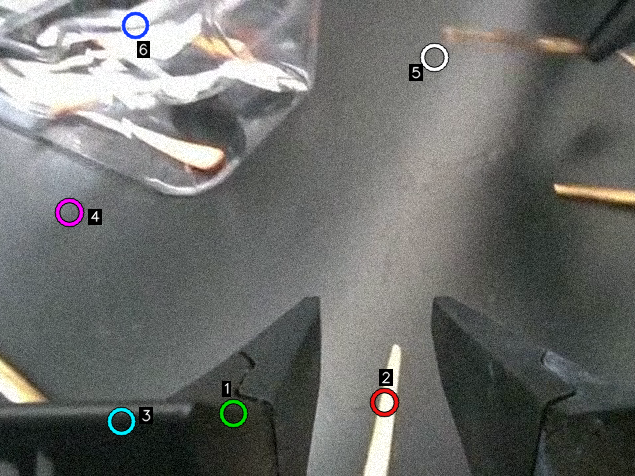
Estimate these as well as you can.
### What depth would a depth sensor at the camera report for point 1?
44 millimeters

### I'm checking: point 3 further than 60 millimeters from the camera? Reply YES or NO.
NO

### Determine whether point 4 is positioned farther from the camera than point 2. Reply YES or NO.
YES

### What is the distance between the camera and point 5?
329 millimeters

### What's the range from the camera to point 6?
364 millimeters

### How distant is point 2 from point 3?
155 millimeters

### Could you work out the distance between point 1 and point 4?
242 millimeters

